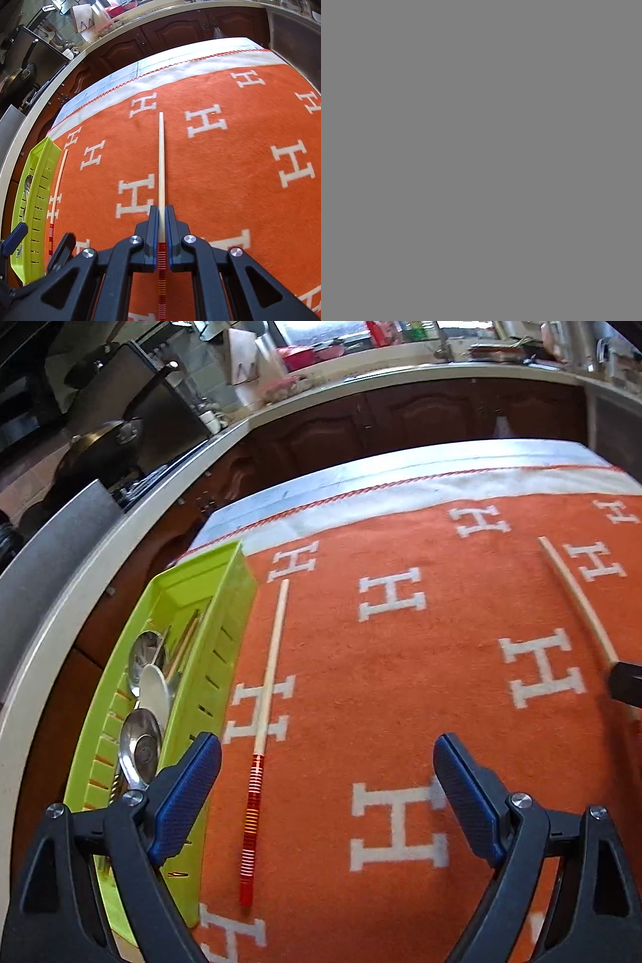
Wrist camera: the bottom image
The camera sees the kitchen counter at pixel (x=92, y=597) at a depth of 11.4 in.
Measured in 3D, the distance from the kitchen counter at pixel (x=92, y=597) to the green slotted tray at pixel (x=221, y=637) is 9.0 in.
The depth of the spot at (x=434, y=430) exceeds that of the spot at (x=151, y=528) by 11.5 in.
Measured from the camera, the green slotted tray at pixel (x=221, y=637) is 8.1 in away.
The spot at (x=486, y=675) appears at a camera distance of 5.8 in.
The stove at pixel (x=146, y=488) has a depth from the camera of 18.2 in.
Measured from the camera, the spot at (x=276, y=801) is 5.8 in away.
